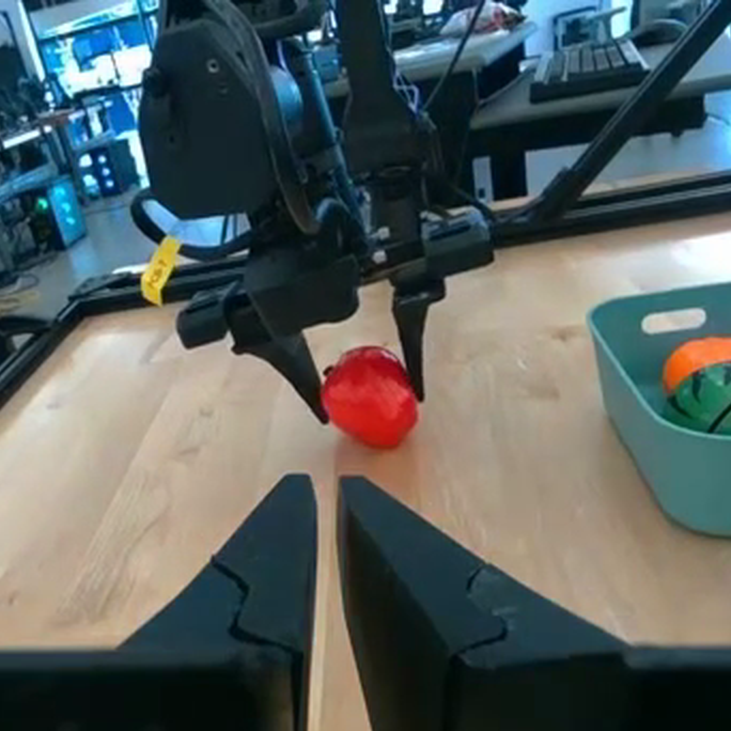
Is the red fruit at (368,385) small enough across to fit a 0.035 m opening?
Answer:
No
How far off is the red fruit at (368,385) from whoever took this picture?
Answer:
About 0.410 m
